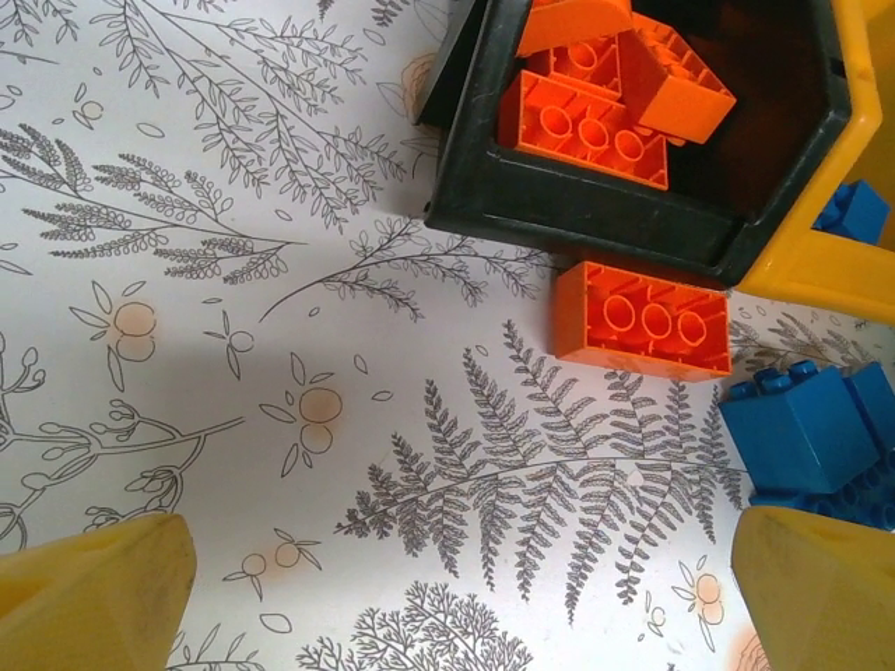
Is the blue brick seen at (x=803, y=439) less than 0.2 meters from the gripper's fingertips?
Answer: yes
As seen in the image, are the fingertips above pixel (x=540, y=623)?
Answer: yes
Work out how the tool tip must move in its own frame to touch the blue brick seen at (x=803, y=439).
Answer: 0.123 meters right / 0.045 meters down / 0.088 meters forward
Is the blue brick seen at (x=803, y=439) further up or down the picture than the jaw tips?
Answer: up
